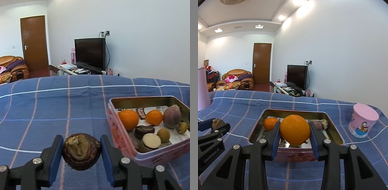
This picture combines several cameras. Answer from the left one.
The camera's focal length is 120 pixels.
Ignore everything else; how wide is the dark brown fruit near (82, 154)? It's about 3.4 cm across.
